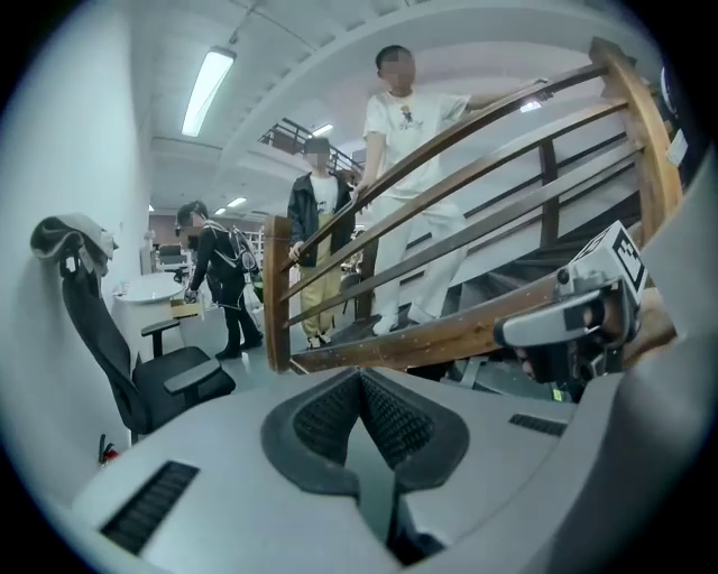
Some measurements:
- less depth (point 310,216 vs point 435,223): Point 435,223.
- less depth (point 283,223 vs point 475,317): Point 475,317.
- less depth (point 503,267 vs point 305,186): Point 305,186.
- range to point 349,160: 4099 millimetres.
